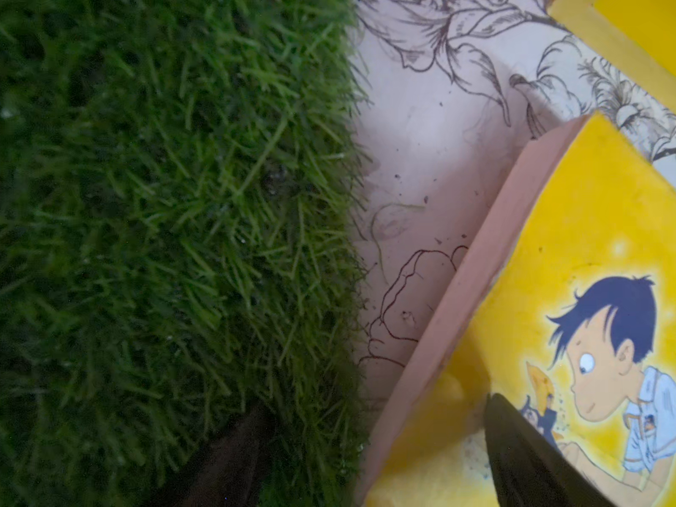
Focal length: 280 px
what is distance of the yellow book near (628, 335) to the camera
[cm] Tell me briefly. Approximately 10.3 cm.
If I want the fingers aimed exactly at the yellow book near (628, 335), how do I shift them without going forward in cm? Tell me briefly. Approximately 9.2 cm to the right and 1.5 cm up.
